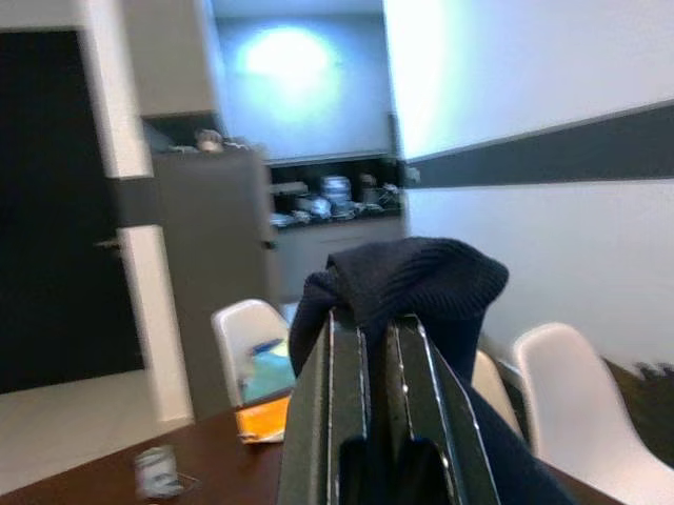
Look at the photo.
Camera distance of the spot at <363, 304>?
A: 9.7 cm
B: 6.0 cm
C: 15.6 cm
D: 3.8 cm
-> A: 9.7 cm
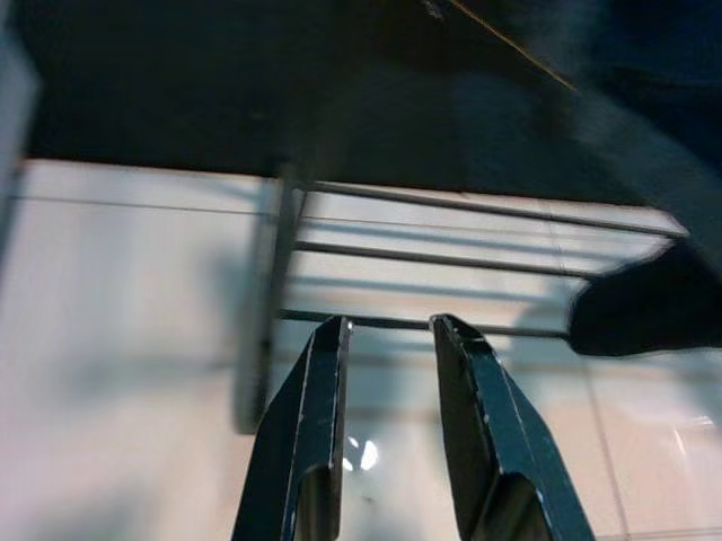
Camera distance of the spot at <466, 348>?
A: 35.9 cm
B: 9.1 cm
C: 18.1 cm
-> B: 9.1 cm
